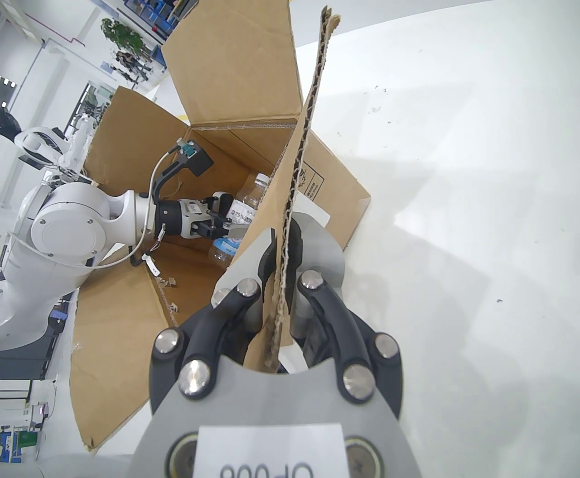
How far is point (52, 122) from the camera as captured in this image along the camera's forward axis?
4940 mm

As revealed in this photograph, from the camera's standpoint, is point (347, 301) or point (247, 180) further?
point (247, 180)

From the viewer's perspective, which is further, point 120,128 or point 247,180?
point 247,180

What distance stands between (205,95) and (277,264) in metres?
0.308

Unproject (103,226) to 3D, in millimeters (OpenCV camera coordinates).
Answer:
(-226, -6, 267)

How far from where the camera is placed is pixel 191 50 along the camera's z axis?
26.9 centimetres

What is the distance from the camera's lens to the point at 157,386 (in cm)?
5.9

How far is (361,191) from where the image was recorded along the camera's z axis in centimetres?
26.8

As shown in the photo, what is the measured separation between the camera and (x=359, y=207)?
0.274 metres

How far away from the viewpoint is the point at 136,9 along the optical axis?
4358mm

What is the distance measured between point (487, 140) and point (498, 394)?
0.249 m

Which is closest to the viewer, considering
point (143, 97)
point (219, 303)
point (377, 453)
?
point (377, 453)

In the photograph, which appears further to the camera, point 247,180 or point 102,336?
point 247,180

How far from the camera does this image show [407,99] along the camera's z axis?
29.6cm

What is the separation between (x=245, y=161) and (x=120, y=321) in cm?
34.6

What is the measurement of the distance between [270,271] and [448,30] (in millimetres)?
434

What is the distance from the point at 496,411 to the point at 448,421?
41mm

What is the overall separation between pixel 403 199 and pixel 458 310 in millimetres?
134

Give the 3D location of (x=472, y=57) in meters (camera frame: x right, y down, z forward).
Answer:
(0.246, -0.225, 0.249)

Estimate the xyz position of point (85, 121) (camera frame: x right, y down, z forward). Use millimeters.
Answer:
(-1480, -829, 1530)

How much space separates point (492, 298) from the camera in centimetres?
18.4

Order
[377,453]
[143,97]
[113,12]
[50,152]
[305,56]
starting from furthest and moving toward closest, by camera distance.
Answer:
[113,12] > [50,152] > [305,56] > [143,97] > [377,453]

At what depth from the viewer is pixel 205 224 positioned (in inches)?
13.31
